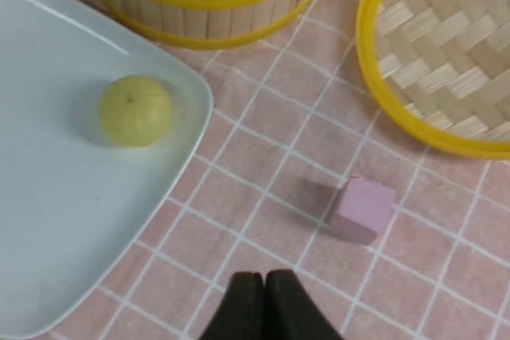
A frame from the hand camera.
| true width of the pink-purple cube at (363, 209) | 0.04 meters |
